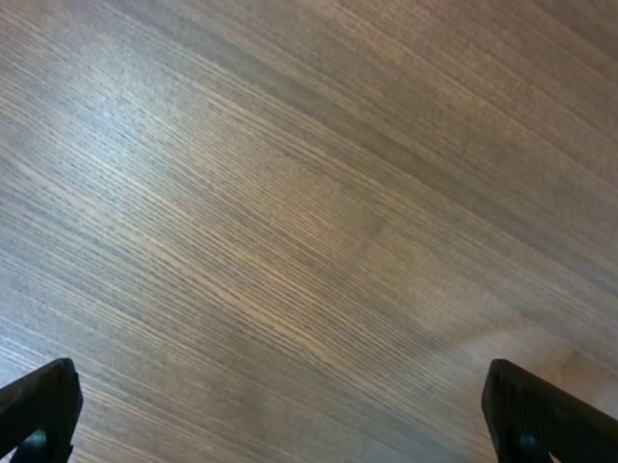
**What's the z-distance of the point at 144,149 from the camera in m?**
About 0.236m

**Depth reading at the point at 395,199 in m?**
About 0.267m

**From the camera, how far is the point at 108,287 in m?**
About 0.235m

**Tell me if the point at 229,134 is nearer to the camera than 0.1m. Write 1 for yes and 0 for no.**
0

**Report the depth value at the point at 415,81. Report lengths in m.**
About 0.267m

